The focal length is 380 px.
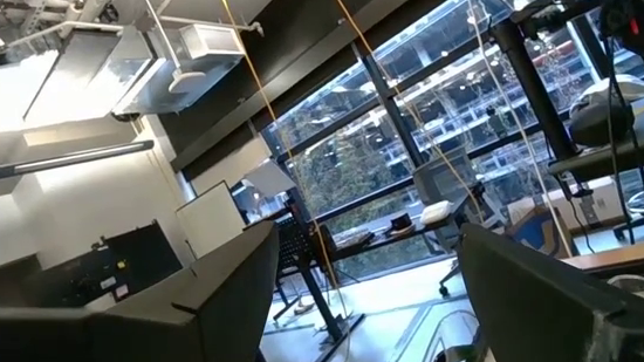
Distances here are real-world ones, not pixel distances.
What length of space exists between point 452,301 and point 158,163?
10.952ft

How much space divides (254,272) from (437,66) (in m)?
3.165

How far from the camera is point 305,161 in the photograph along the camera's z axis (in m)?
3.681

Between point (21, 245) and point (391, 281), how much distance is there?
3.379 meters

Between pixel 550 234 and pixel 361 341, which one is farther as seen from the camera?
pixel 361 341

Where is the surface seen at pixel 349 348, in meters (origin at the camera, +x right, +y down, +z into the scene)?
(0.192, 1.167, 2.655)

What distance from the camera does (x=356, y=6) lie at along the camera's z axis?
2998 millimetres

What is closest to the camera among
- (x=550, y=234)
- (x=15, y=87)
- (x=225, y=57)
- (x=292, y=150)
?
(x=550, y=234)

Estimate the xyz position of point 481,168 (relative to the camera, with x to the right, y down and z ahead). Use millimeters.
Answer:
(1261, -103, 2979)

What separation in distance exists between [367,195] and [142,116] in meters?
2.642

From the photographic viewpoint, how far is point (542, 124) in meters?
0.938

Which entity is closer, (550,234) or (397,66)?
(550,234)

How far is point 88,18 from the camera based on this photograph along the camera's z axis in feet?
7.743

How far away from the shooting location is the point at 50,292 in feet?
8.061

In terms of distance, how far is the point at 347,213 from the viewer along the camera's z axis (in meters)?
3.585

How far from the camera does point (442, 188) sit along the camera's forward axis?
8.573ft

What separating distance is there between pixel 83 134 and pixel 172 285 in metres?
4.389

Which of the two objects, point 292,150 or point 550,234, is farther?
point 292,150

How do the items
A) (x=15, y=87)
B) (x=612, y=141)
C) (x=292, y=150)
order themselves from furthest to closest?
(x=292, y=150) → (x=15, y=87) → (x=612, y=141)

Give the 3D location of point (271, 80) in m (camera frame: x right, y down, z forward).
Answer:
(-0.474, -0.939, 3.520)

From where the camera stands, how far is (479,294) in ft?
0.294

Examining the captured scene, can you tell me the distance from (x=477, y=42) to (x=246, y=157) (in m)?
2.367

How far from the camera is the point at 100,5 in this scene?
2.310 meters
